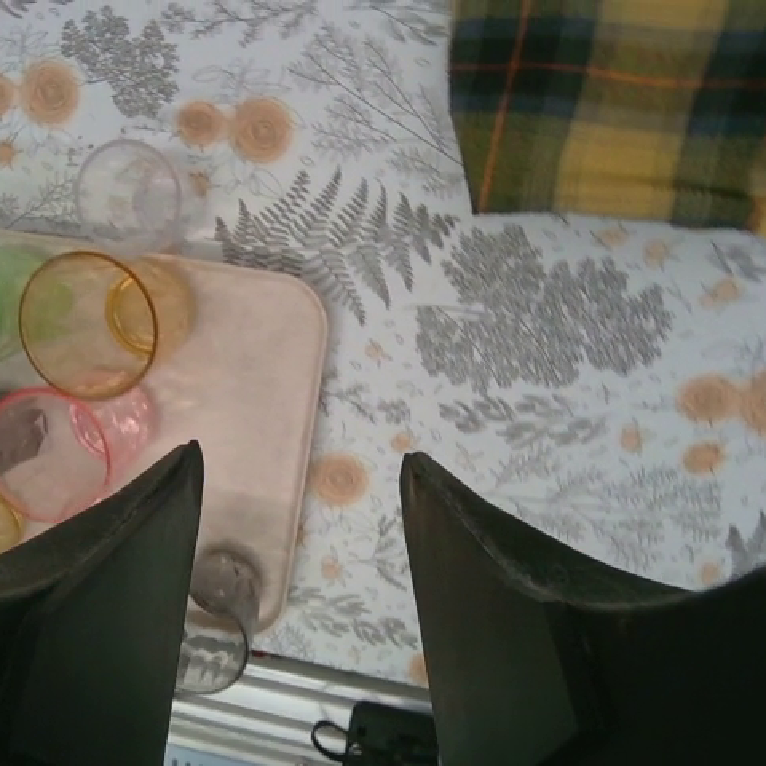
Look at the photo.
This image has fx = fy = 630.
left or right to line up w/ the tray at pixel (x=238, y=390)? left
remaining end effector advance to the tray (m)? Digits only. 0.193
